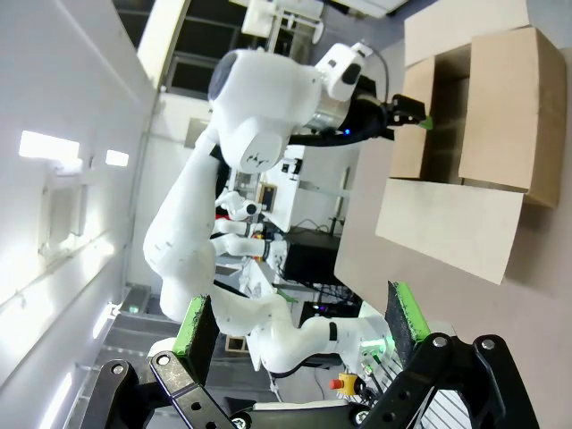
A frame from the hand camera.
Which one's nearer, the spot at [343, 303] or the spot at [88, 244]? spot at [343, 303]
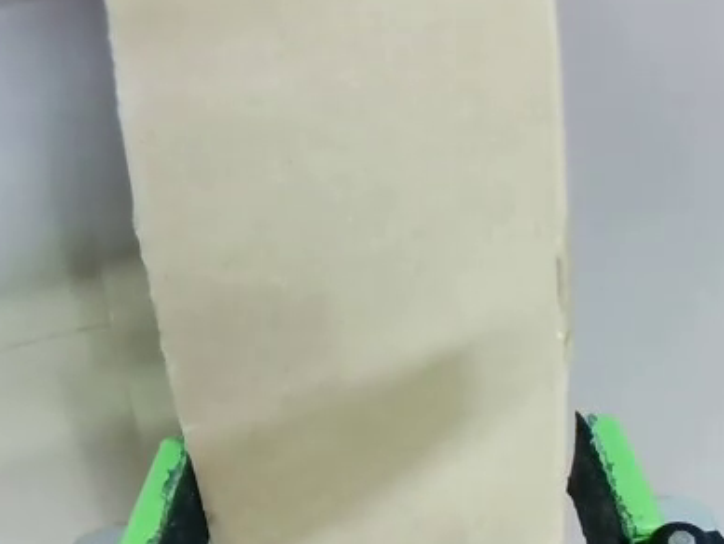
Which one's nearer, the spot at [34, 304] or the spot at [542, 429]? spot at [542, 429]
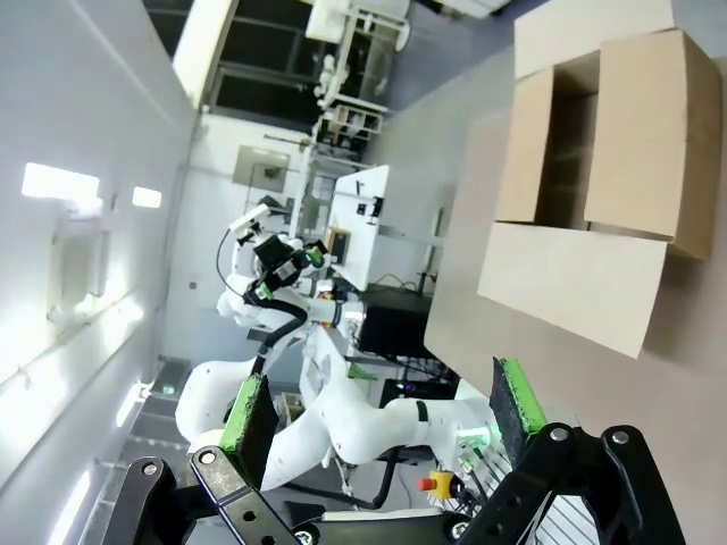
Which one's nearer, the spot at [11, 365] or the spot at [103, 258]? spot at [11, 365]
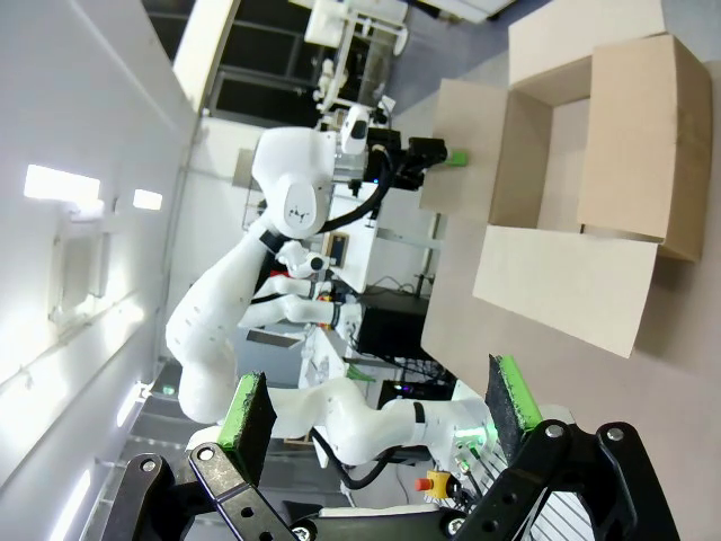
Which one's nearer, the spot at [77, 328] or the spot at [357, 92]? spot at [77, 328]
